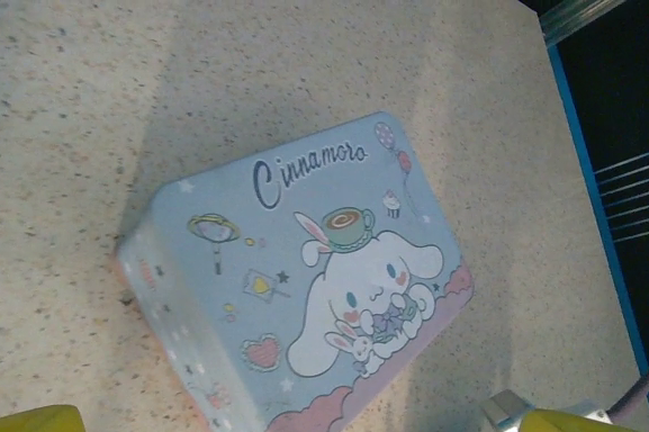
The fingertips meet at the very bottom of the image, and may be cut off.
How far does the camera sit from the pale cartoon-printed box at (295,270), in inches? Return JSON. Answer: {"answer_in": 7.9}
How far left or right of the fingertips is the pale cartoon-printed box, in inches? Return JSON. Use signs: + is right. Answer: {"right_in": -0.1}
